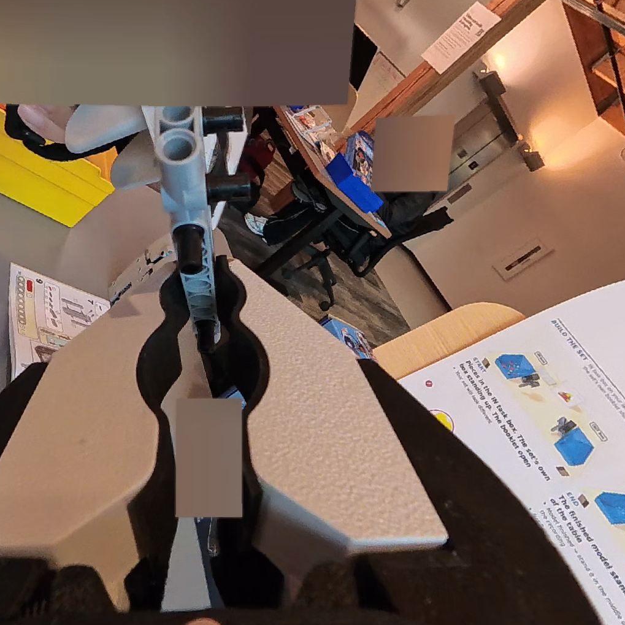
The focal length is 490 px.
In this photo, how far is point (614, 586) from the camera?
1.443ft

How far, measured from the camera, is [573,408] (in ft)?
1.621

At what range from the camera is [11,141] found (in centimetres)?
46.6

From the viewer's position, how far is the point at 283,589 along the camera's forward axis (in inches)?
16.56

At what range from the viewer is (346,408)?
88 mm

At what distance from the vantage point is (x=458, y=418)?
1.663 ft

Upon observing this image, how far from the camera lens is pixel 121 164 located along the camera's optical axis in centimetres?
19.6

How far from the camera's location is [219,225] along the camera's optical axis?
294.1cm

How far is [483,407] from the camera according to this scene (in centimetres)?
50.6

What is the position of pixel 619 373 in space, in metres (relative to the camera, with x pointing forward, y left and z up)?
(0.504, -0.257, -0.052)
